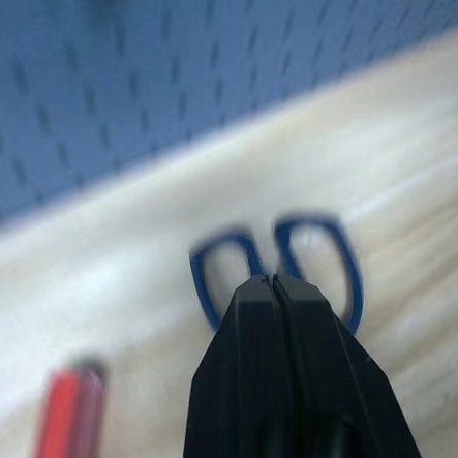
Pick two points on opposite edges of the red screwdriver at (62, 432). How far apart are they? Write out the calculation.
True span ≈ 2.5 cm
Opposite edges: (41, 429), (98, 438)
Apparent span = √((98 − 41)² + (438 − 429)²) = 58 px
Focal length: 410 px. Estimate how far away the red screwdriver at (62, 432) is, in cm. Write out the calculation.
Distance = focal length × true span ÷ apparent span = 410 × 2.5 ÷ 58 = 17.7 cm
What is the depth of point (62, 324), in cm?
21.4
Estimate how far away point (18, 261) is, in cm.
23.7
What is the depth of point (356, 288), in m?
0.208
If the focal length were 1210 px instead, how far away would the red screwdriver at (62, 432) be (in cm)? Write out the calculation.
Distance = focal length × true span ÷ apparent span = 1210 × 2.5 ÷ 58 = 52.2 cm
